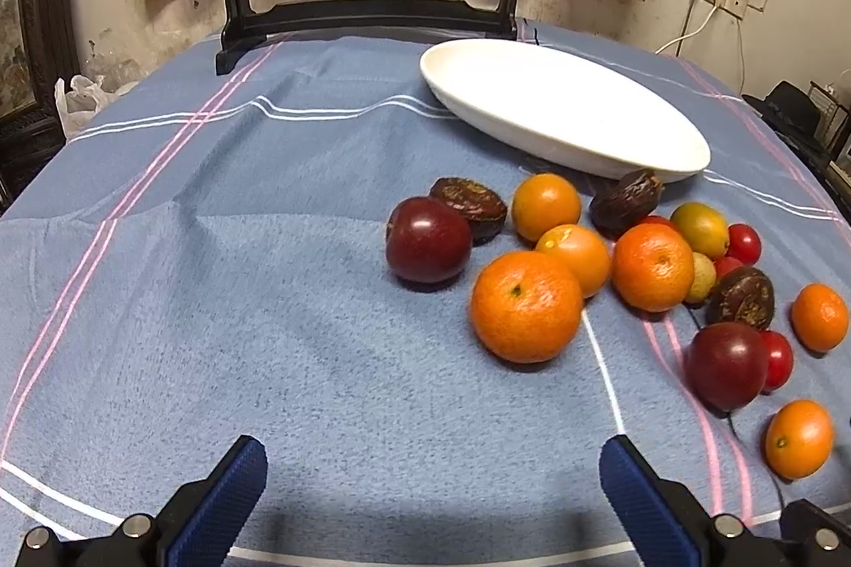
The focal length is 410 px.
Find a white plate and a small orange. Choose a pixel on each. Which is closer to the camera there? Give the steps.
White plate: pixel (550, 103), depth ≈ 32.2 cm
Small orange: pixel (524, 311), depth ≈ 14.2 cm
Comparison: 14.2 < 32.2
Closer to the camera: small orange
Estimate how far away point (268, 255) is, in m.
0.188
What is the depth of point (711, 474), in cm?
13.3
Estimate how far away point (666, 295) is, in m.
0.168
